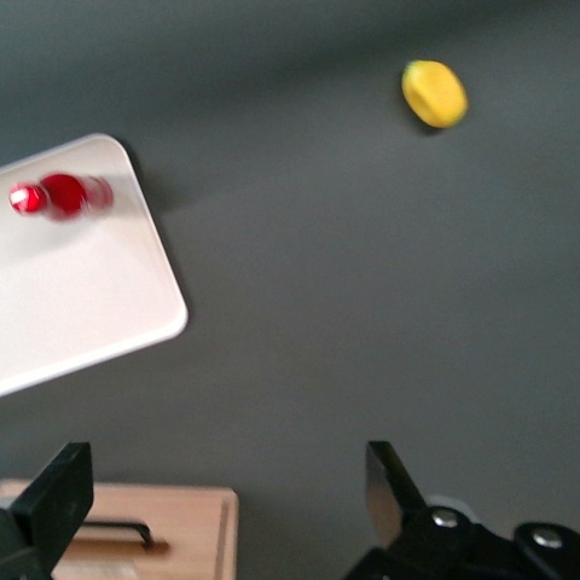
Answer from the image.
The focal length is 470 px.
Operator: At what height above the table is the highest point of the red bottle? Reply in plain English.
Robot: The top of the red bottle is 176 mm above the table.
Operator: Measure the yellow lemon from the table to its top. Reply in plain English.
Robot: In this pose, the height of the yellow lemon is 37 mm.
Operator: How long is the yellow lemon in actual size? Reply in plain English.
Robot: The longest visible dimension of the yellow lemon is 88 mm.
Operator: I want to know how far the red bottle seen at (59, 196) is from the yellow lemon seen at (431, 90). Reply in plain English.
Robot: The yellow lemon seen at (431, 90) lies at a distance from the red bottle seen at (59, 196) of about 422 mm.
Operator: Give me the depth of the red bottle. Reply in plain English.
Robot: Looking through the camera, the red bottle is about 429 mm away.
